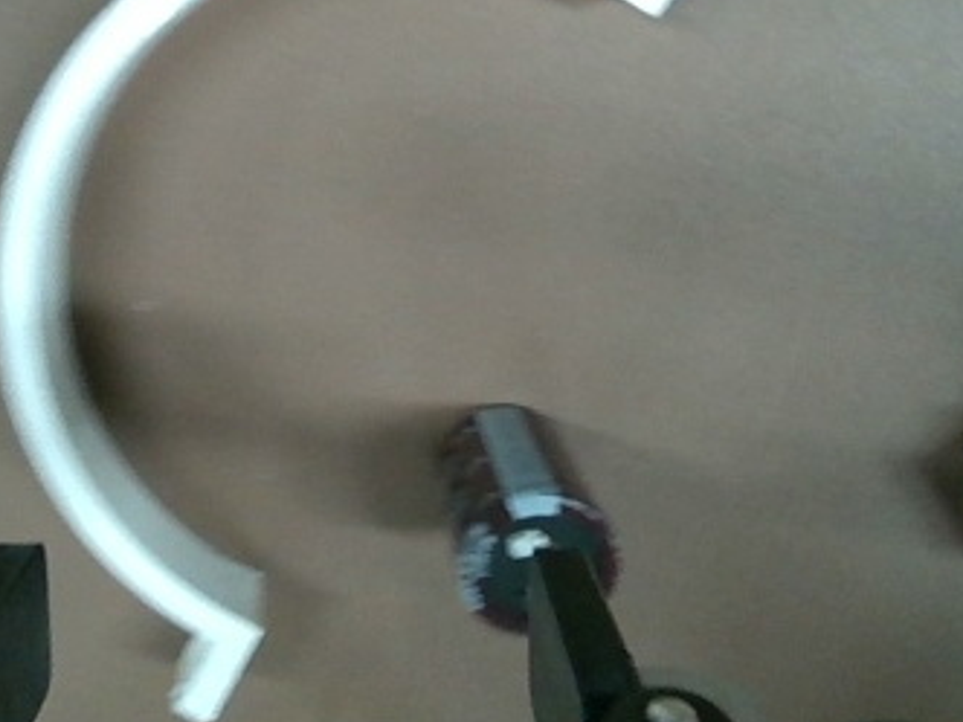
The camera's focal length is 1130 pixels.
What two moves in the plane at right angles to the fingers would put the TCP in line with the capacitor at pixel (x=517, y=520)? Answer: right by 39 mm, then up by 4 mm
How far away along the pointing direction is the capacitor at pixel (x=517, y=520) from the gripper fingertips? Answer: 37 mm
